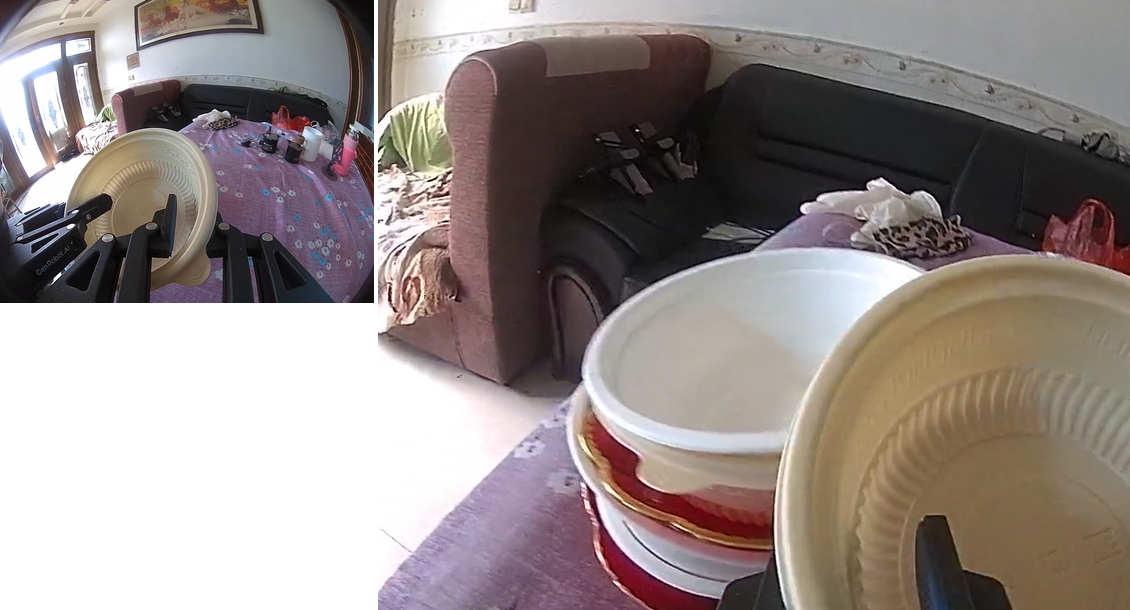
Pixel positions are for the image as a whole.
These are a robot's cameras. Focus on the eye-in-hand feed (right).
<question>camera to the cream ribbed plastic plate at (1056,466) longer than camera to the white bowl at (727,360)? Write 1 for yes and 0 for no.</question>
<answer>0</answer>
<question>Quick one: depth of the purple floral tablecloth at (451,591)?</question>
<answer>21.3 centimetres</answer>
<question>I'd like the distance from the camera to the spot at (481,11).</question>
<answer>218.5 centimetres</answer>
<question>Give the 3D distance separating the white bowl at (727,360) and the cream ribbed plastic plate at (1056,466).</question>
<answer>15.8 centimetres</answer>
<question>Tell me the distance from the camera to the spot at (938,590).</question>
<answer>8.2 centimetres</answer>
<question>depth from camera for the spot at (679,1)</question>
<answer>186.0 centimetres</answer>
